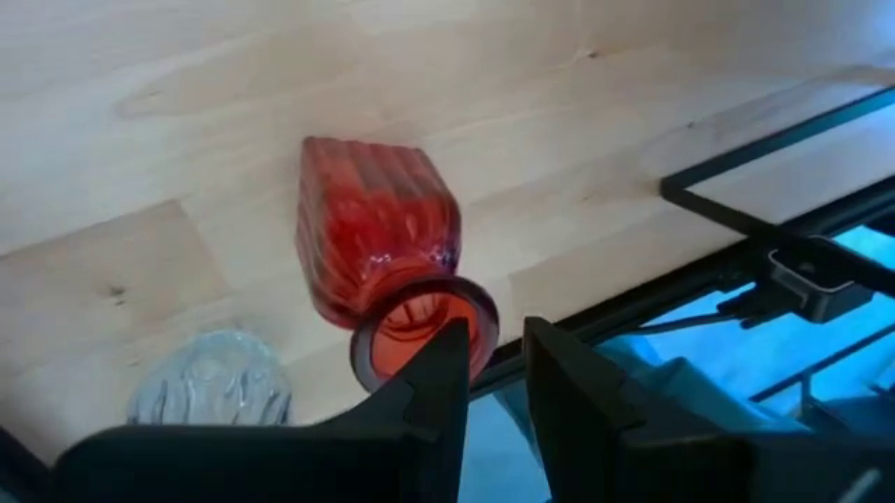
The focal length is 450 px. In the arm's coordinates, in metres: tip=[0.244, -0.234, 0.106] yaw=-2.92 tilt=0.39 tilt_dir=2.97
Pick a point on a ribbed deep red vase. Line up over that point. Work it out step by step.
Ribbed deep red vase: at (372, 229)
Where the gripper would land: (387, 191)
Offset right in the picture: about -0.019 m
Offset up in the picture: about 0.014 m (measured parallel to the ground, though from here the point appears below the landing spot)
Picture right, in the arm's axes = (cos(yaw), sin(yaw)) = (cos(-2.92), sin(-2.92)) = (-0.976, -0.220)
Picture up, in the arm's axes = (-sin(yaw), cos(yaw)) = (0.220, -0.976)
Move = offset right * picture right + offset up * picture up = -0.019 * (-0.976, -0.220) + 0.014 * (0.220, -0.976) = (0.022, -0.009) m
Target = tip + move = (0.244, -0.234) + (0.022, -0.009) = (0.266, -0.243) m
Length of the move = sqrt(0.022^2 + (-0.009)^2) = 0.024 m
Lined up already (within 0.02 m)? 0.024 >= 0.02, so no
